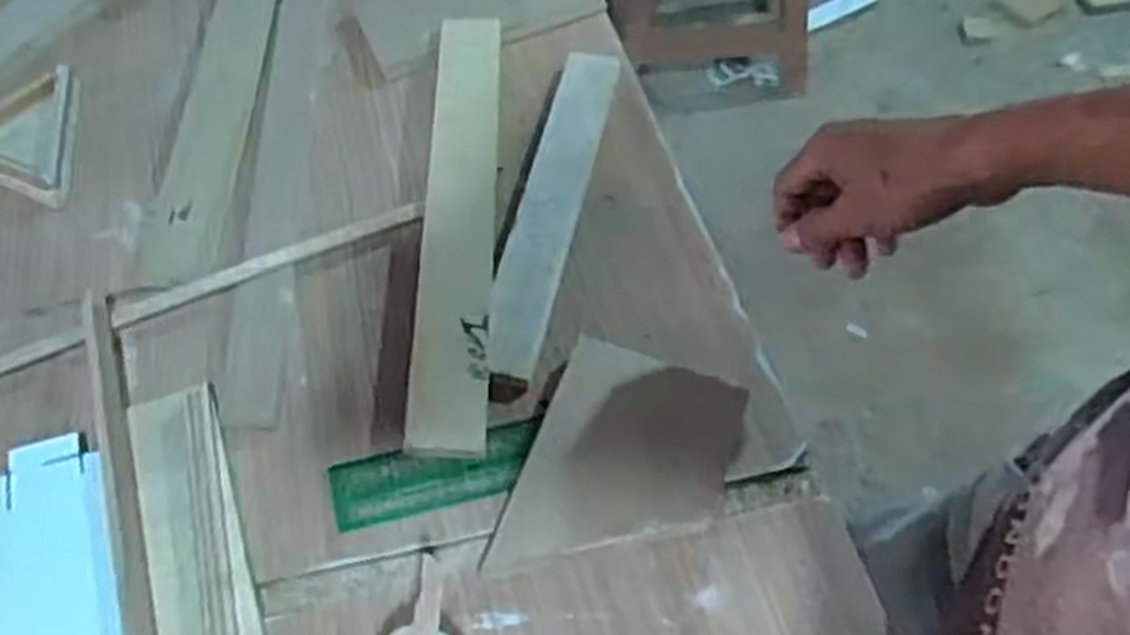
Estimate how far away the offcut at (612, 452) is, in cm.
64.5
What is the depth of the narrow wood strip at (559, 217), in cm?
79.1
